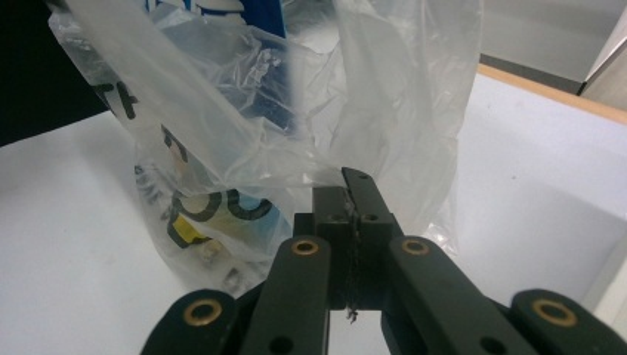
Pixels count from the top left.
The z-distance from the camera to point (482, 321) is 0.049 meters.
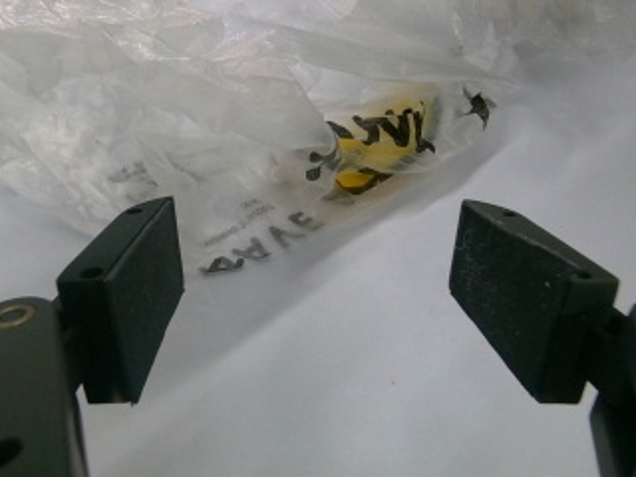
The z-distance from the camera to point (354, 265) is 0.190 meters.
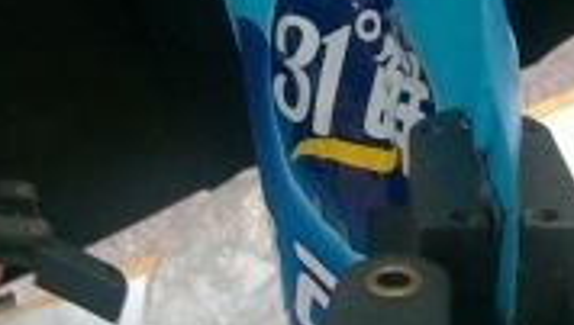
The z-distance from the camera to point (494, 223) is 0.078 meters.
